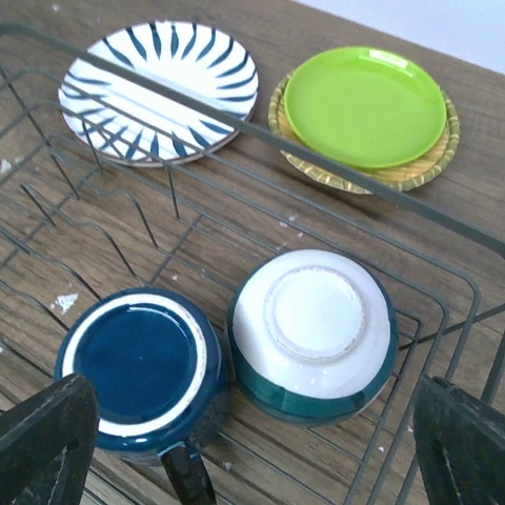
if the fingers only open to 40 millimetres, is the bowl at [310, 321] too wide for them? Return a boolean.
True
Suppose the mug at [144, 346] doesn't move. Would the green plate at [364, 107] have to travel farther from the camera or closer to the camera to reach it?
closer
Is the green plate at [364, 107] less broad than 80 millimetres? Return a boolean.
False
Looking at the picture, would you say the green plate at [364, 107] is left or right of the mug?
right
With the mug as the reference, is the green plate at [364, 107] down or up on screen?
up
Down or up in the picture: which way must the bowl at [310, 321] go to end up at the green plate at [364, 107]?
up
